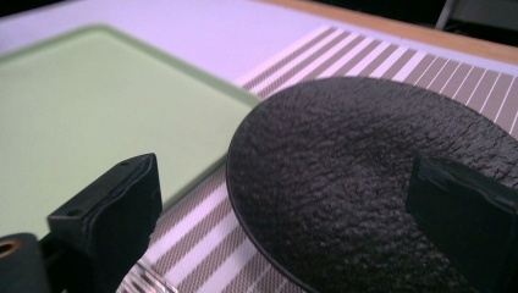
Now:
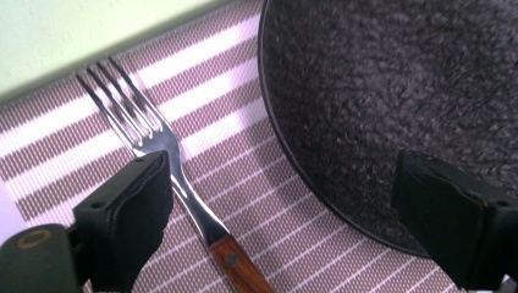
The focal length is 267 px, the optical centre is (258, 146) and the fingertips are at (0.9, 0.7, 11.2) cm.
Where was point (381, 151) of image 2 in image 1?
[366, 239]
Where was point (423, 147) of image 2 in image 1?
[400, 222]
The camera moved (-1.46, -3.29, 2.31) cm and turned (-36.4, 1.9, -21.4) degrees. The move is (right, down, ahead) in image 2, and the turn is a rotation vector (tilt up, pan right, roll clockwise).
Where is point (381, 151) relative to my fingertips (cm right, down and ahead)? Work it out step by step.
In image 1: (366, 239)
Lens distortion: small
With the camera's turn undone = (366, 239) rotated by (36.4, -1.9, 21.4) degrees = (343, 97)
Shift in y = 97 − 151 = -54 px
Pixels from centre = 97 − 146 = -49 px
Depth = (focal length × move down − pixels from centre × move ahead) ÷ shift = (267 × (-3.29) − (-49) × 2.31) ÷ (-54) = (-878.43 − (-113.19)) ÷ (-54) = -765.24 ÷ (-54) = 14.2 cm
Right of the camera = (x − centre x) × depth ÷ focal length = (381 − 258) × 14.2 ÷ 267 = 6.5 cm
Down from the camera = (y − centre y) × depth ÷ focal length = (151 − 146) × 14.2 ÷ 267 = 0.3 cm
Offset = (right, down, depth) − fingertips = (6.5, 0.3, 14.2) − (0.9, 0.7, 11.2) = (5.6, -0.4, 3.0) cm
Would closing now pinch that exact spot? no
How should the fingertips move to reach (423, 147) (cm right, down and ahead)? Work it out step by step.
In image 1: (400, 222)
Lens distortion: small
With the camera's turn undone = (400, 222) rotated by (36.4, -1.9, 21.4) degrees = (380, 95)
Shift in y = 95 − 147 = -52 px
Pixels from centre = 95 − 146 = -51 px
Depth = (focal length × move down − pixels from centre × move ahead) ÷ shift = (267 × (-3.29) − (-51) × 2.31) ÷ (-52) = (-878.43 − (-117.81)) ÷ (-52) = -760.62 ÷ (-52) = 14.6 cm
Right of the camera = (x − centre x) × depth ÷ focal length = (423 − 258) × 14.6 ÷ 267 = 9.0 cm
Down from the camera = (y − centre y) × depth ÷ focal length = (147 − 146) × 14.6 ÷ 267 = 0.1 cm
Offset = (right, down, depth) − fingertips = (9.0, 0.1, 14.6) − (0.9, 0.7, 11.2) = (8.1, -0.6, 3.4) cm
Would closing now pinch that exact spot? no
